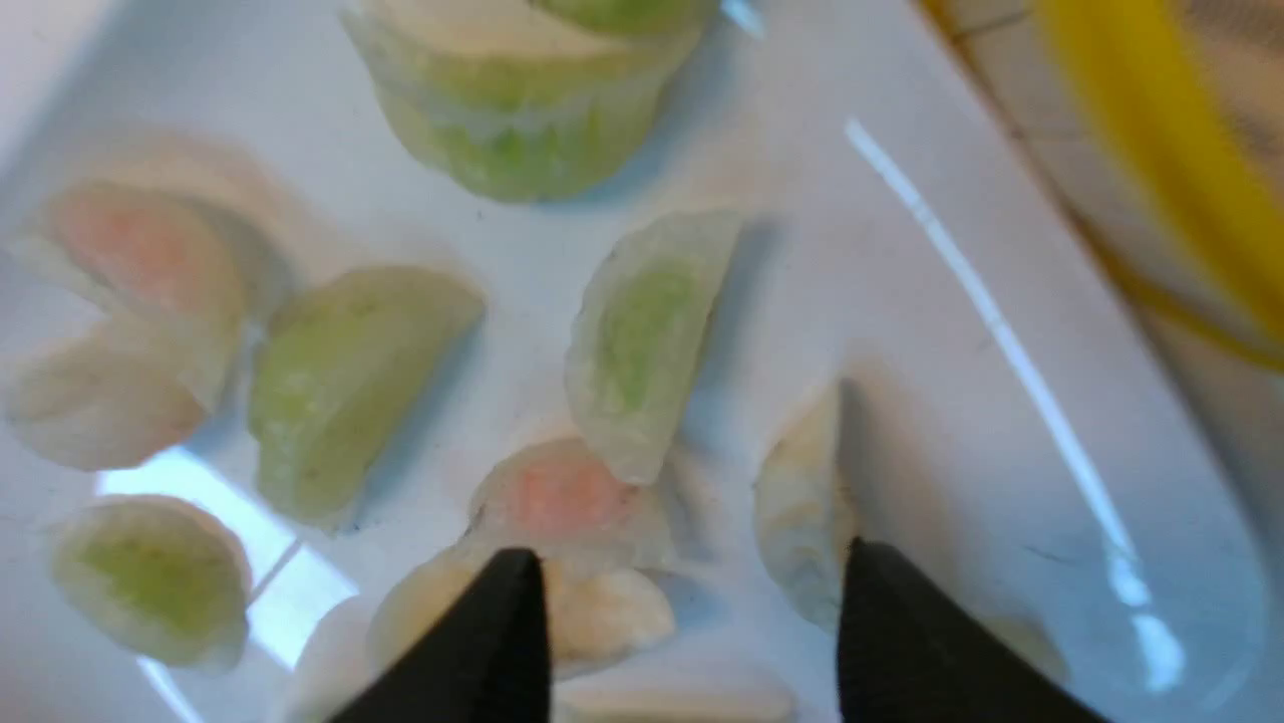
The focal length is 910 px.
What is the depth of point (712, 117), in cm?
16.0
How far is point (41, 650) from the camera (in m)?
0.205
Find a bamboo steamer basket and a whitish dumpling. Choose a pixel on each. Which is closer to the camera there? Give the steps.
Bamboo steamer basket: pixel (1154, 151), depth ~ 10.7 cm
Whitish dumpling: pixel (803, 512), depth ~ 18.0 cm
Depths: 10.7 < 18.0
Closer: bamboo steamer basket
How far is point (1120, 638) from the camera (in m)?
0.191
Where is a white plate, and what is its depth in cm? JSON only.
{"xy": [903, 302], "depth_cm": 17.3}
